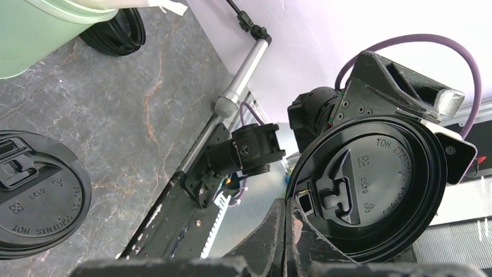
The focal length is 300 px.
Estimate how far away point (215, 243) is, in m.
0.540
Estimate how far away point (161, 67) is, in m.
0.525
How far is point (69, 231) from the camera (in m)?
0.219
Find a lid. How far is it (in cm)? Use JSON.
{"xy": [42, 179], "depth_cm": 21.2}
